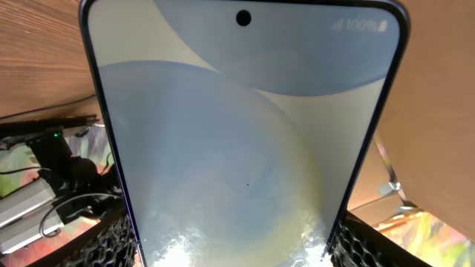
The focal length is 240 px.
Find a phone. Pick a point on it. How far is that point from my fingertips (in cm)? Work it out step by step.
Where the fingertips would meet: at (236, 219), depth: about 9.5 cm
Phone: at (245, 148), depth: about 7.4 cm
Ahead = object depth - fingertip depth = 7.4 - 9.5 = -2.1 cm
Right of the fingertips: about 0.3 cm
Down from the fingertips: about -2.9 cm
Distance = sqrt(ahead^2 + right^2 + down^2) = sqrt((-2.1)^2 + 0.3^2 + (-2.9)^2) = 3.6 cm
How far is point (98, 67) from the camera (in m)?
0.07
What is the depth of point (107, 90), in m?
0.07
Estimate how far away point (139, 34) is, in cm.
6.1
